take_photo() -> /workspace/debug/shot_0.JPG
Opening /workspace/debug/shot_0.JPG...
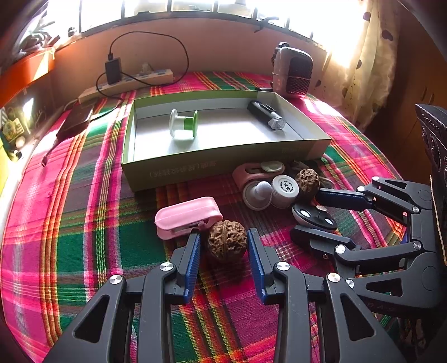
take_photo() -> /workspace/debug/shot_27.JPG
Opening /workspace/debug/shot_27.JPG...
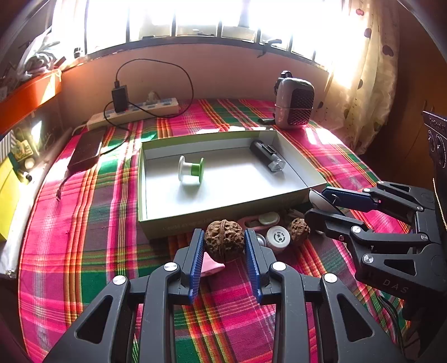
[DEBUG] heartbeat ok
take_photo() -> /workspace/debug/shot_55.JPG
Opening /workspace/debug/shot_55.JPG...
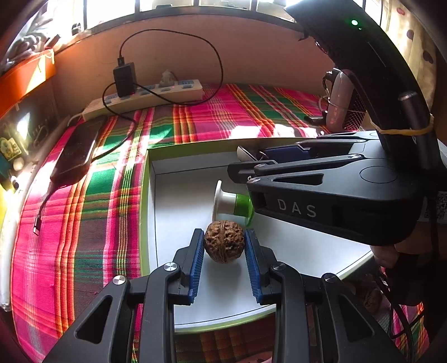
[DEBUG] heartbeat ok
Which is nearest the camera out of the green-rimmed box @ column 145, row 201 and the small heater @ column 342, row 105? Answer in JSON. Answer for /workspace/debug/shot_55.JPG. {"estimate": "green-rimmed box"}
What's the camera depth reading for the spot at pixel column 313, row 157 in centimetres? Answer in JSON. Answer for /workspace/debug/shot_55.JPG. {"estimate_cm": 13.1}
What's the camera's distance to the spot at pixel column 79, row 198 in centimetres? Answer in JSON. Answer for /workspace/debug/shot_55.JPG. {"estimate_cm": 14.5}
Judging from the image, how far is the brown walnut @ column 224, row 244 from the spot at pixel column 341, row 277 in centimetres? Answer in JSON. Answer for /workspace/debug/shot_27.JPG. {"estimate_cm": 16.4}
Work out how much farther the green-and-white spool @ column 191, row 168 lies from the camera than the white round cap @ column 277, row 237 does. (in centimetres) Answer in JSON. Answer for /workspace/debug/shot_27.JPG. {"estimate_cm": 4.9}
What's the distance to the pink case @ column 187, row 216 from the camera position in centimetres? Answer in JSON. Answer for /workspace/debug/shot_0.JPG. {"estimate_cm": 11.4}
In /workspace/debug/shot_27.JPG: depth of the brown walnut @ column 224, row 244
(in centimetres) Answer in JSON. {"estimate_cm": 10.5}
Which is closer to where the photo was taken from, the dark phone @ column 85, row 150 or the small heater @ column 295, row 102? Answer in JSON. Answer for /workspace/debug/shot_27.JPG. {"estimate": "dark phone"}
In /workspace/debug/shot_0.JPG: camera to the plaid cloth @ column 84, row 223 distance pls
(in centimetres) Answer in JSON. {"estimate_cm": 11.8}
